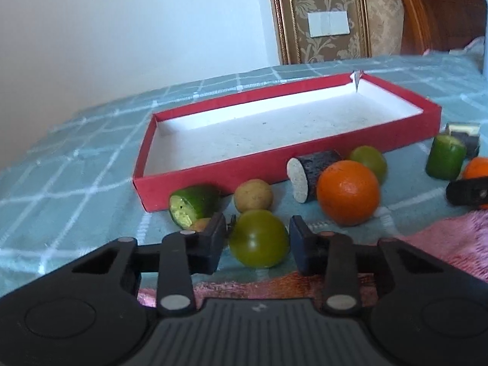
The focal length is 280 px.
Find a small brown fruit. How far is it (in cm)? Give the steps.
Pixel: (253, 194)
Endpoints: (233, 198), (273, 193)
Size in pixels = sqrt((273 - 233)^2 + (198 - 193)^2) = 40 px
Real size: about 2.8 cm
Distance = focal length * real size / size in pixels = 280 * 2.8 / 40 = 19.6 cm
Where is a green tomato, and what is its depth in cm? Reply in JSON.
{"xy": [258, 243], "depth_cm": 14.2}
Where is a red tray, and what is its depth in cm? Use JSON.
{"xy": [206, 174], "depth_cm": 21.7}
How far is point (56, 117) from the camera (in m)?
0.793
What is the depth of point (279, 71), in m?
0.665
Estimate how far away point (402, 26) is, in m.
1.121
